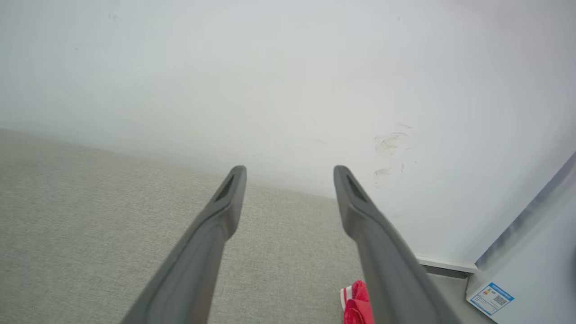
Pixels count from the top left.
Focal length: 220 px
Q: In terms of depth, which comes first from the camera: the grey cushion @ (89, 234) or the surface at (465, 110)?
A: the grey cushion @ (89, 234)
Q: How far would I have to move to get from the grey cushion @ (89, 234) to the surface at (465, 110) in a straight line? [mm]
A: 785 millimeters
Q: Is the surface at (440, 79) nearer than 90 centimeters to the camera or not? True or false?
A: true
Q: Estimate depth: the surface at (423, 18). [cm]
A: 46.4 centimeters
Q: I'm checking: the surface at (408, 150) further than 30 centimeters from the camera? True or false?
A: true
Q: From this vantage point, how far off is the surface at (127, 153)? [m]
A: 0.636 meters
